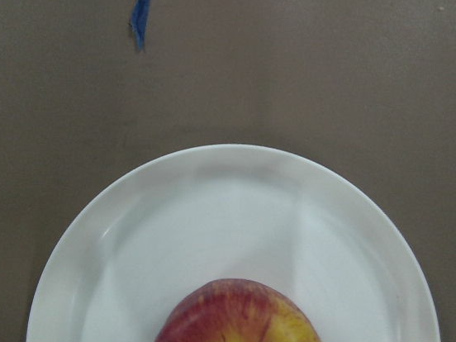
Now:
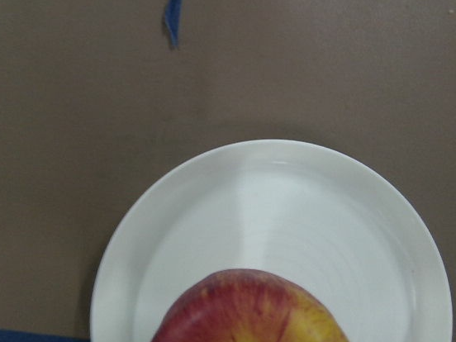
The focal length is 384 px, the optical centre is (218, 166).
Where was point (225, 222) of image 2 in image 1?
[187, 234]
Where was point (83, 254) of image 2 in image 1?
[38, 265]
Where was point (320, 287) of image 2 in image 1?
hidden
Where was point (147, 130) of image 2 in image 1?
[109, 134]
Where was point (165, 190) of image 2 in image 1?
[119, 197]
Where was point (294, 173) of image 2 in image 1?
[263, 182]
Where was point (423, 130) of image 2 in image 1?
[411, 136]
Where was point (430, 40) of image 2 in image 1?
[418, 39]
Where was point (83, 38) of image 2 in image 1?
[49, 41]
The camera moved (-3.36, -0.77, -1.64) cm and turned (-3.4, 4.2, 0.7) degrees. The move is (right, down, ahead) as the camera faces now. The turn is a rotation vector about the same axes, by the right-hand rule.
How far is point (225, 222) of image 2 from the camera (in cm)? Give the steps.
Match in image 1: (187, 234)
Lens distortion: small
With the camera's turn undone = (187, 234) rotated by (3.4, -4.2, -0.7) degrees = (160, 212)
Parallax in x = 160 − 225 = -65 px
Pixels from centre = 160 − 218 = -58 px
Depth = (focal length × move right − pixels from centre × move ahead) / parallax = (384 × (-3.36) − (-58) × (-1.64)) / (-65) = (-1290.24 − 95.12) / (-65) = -1385.36 / (-65) = 21.3 cm
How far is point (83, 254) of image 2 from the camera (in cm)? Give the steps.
Match in image 1: (38, 265)
Lens distortion: small
With the camera's turn undone = (38, 265) rotated by (3.4, -4.2, -0.7) degrees = (6, 247)
Parallax in x = 6 − 83 = -77 px
Pixels from centre = 6 − 218 = -212 px
Depth = (focal length × move right − pixels from centre × move ahead) / parallax = (384 × (-3.36) − (-212) × (-1.64)) / (-77) = (-1290.24 − 347.68) / (-77) = -1637.92 / (-77) = 21.3 cm
